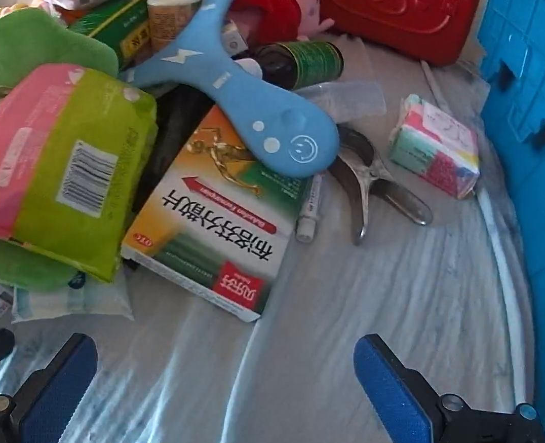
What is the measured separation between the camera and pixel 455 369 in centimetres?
16.8

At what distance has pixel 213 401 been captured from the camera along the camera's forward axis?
0.479 ft

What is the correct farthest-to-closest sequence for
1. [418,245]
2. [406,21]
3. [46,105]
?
[406,21]
[418,245]
[46,105]

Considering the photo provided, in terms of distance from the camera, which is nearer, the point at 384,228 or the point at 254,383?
the point at 254,383

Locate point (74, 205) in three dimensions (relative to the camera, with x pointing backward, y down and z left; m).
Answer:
(-0.137, -0.010, 0.100)

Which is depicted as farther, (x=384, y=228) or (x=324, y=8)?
(x=324, y=8)

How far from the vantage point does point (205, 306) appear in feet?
0.575

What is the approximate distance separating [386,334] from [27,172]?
22.3cm

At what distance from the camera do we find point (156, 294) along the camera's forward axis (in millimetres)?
176

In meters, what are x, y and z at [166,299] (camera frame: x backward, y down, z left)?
(-0.175, 0.046, 0.063)

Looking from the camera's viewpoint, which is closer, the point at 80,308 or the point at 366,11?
the point at 80,308

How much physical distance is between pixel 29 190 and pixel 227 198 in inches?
4.35

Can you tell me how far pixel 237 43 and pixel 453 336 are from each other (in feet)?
0.905

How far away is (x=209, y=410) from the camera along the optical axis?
143 mm

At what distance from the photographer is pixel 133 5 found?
8.61 inches

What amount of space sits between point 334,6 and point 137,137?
0.373 m

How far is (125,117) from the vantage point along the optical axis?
175 mm

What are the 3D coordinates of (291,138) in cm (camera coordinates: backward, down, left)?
(-19.3, -5.2, -1.3)

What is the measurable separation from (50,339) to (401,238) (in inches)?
9.85

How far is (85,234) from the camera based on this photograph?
0.141 m

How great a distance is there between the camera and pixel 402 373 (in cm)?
8.2

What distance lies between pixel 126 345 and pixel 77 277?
0.163ft

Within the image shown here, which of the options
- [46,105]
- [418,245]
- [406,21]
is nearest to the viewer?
[46,105]
